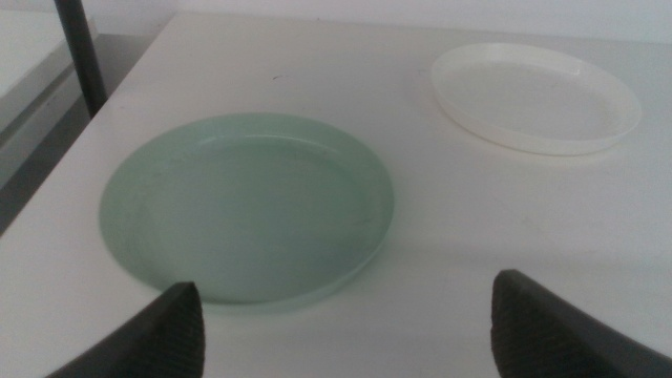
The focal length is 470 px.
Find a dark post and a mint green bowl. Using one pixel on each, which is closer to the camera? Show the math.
Dark post: pixel (79, 51), depth ≈ 38.2 cm
Mint green bowl: pixel (246, 206), depth ≈ 32.3 cm
Compare the depths: 32.3 < 38.2
Answer: mint green bowl
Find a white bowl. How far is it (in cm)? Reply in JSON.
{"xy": [536, 97], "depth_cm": 46.7}
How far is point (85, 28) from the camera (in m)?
0.38
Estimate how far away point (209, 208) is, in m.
0.32
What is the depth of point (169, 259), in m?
0.28
